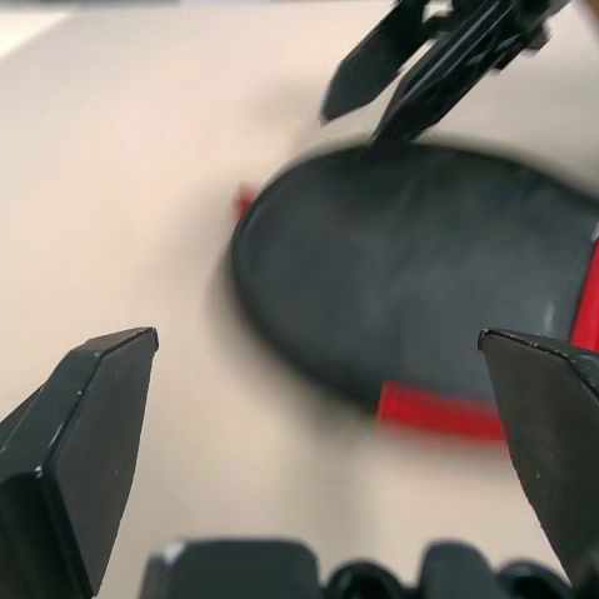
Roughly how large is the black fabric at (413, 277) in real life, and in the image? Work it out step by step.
Actual size ≈ 14.1 cm
Edge pixels: (235, 230), (572, 320)
Size in pixels = √((572 - 235)² + (320 - 230)²) = 349 px
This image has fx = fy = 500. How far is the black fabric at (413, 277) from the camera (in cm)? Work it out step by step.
Distance from the camera = focal length · actual size / size in pixels = 500 · 14.1 / 349 = 20.2 cm
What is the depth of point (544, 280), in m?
0.195
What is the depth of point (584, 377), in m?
0.072
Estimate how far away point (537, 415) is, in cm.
8.2
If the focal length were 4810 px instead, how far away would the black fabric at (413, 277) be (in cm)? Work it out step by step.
Distance from the camera = focal length · actual size / size in pixels = 4810 · 14.1 / 349 = 194.3 cm
